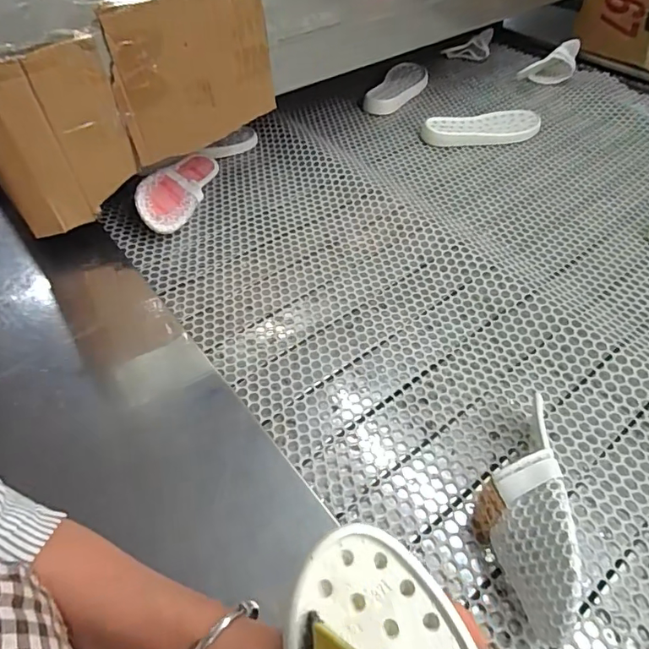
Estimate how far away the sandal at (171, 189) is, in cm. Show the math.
Edge pixels: (202, 155), (154, 232)
True size ≈ 15.2 cm
Apparent size = √((202 − 154)² + (232 − 155)²) = 91 px
Focal length ≈ 480 px
Depth = focal length × true size / apparent size = 480 × 15.2 / 91 = 80.2 cm
